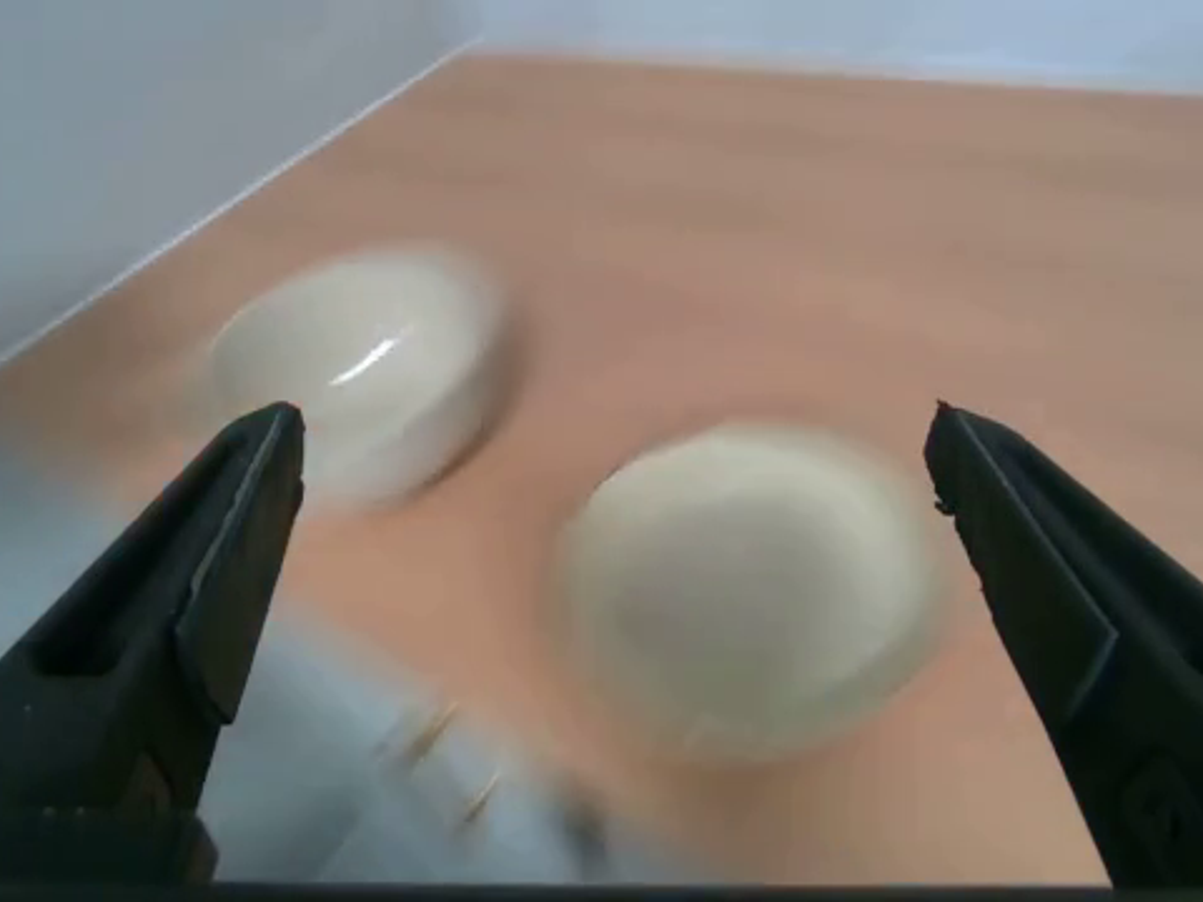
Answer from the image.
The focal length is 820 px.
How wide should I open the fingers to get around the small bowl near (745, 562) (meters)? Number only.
0.15
